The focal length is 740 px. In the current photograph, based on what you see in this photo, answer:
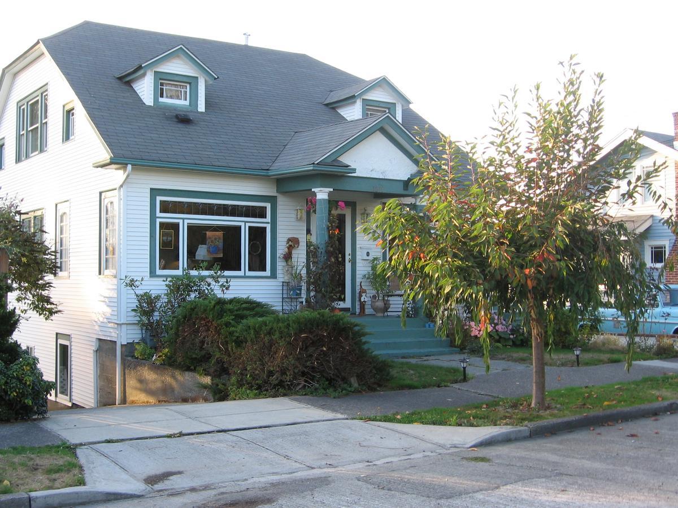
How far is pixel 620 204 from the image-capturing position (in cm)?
901

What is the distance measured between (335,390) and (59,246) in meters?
9.55

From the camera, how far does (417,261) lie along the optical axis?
932 centimetres

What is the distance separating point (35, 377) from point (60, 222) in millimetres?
9289

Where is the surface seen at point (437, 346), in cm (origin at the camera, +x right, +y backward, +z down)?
(208, -1559, 197)

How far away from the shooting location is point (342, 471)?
722 cm

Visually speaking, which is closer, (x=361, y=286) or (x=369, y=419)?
(x=369, y=419)

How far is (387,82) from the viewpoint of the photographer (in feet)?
63.5

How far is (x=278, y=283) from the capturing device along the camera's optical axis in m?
16.1

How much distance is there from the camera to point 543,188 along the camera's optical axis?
367 inches

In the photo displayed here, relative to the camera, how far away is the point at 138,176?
1459 cm

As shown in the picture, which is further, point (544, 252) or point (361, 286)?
point (361, 286)

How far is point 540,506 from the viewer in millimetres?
5887

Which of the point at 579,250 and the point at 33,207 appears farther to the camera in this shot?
the point at 33,207

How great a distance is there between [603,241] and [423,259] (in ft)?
7.20

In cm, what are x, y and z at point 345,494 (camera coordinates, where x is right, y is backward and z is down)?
(6, -632, 207)

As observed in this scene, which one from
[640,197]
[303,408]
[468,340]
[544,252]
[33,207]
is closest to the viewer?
[544,252]

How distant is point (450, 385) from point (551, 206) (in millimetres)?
3883

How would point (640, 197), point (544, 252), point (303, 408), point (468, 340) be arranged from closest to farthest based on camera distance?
point (544, 252)
point (303, 408)
point (468, 340)
point (640, 197)

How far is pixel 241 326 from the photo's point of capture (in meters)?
11.6

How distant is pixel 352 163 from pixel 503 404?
687 centimetres

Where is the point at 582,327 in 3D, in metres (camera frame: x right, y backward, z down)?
(5.43, -16.39, 1.64)

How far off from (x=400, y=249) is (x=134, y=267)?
23.6 ft
